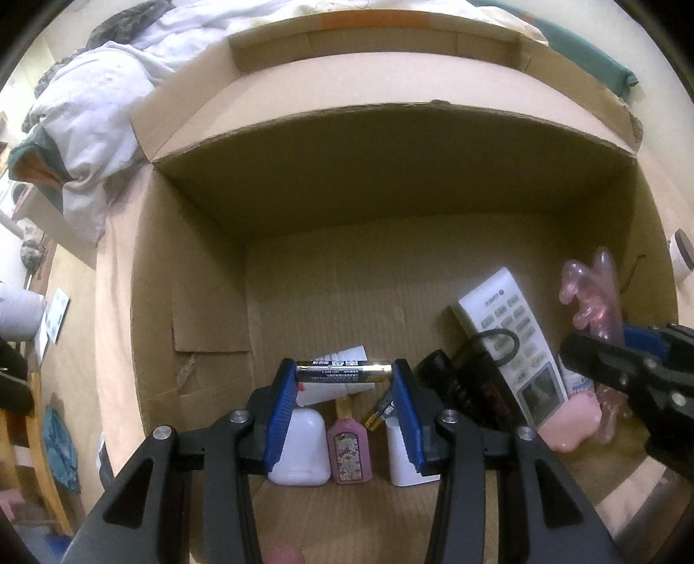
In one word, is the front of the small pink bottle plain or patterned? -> Patterned
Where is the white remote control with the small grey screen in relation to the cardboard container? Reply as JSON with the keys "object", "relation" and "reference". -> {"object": "white remote control", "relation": "in", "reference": "cardboard box"}
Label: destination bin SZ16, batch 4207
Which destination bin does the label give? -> Bin SZ16
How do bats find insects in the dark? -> Many bats make high-pitched calls and listen for the echoes that bounce back from insects.
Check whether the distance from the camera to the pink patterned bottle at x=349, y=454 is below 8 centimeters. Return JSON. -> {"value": false}
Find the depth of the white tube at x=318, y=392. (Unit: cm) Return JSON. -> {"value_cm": 14.9}
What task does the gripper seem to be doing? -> It seems to be picking up a battery from, or placing it into, a cardboard box of small items.
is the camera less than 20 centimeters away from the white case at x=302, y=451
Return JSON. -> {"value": true}
